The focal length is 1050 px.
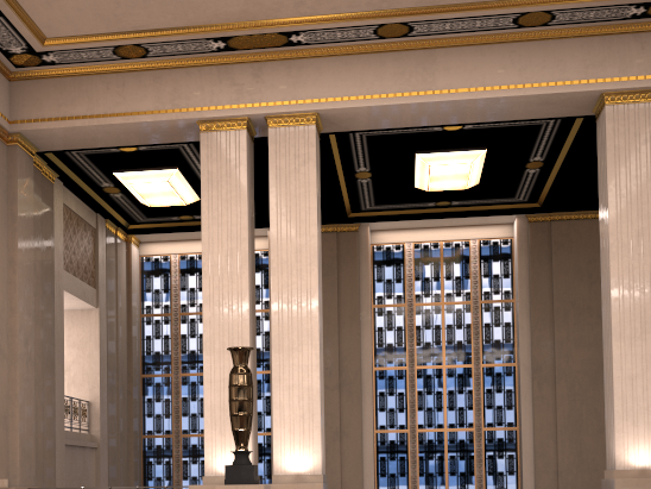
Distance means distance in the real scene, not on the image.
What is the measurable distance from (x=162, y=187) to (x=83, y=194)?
1656mm

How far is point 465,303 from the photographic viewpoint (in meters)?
22.5

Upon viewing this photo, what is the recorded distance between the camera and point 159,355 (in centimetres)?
2282

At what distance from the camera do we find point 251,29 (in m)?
15.2

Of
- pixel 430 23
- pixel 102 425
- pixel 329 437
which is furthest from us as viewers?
pixel 329 437

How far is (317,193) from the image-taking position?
1586 centimetres

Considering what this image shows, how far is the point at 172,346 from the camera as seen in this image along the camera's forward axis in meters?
22.8

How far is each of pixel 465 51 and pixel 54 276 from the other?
7.63 metres

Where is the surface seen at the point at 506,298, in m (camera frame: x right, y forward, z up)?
(3.79, 22.50, -1.15)

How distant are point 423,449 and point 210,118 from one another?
9.35 meters

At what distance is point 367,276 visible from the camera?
22253 millimetres

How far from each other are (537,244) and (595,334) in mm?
2179

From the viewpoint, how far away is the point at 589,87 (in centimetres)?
1550

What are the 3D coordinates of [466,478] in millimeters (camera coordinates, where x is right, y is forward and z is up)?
(2973, 21734, -4864)

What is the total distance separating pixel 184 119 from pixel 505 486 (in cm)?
1062

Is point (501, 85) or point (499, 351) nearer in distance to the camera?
point (501, 85)

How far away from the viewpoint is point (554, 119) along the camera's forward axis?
1661 centimetres

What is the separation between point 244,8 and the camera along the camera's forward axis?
48.5 feet

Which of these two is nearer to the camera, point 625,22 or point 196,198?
point 625,22

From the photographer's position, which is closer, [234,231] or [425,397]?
[234,231]

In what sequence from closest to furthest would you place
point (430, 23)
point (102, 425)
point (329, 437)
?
point (430, 23) → point (102, 425) → point (329, 437)

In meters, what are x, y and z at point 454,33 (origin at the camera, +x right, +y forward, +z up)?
(1.78, 15.67, 2.88)

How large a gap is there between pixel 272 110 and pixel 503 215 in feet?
25.8
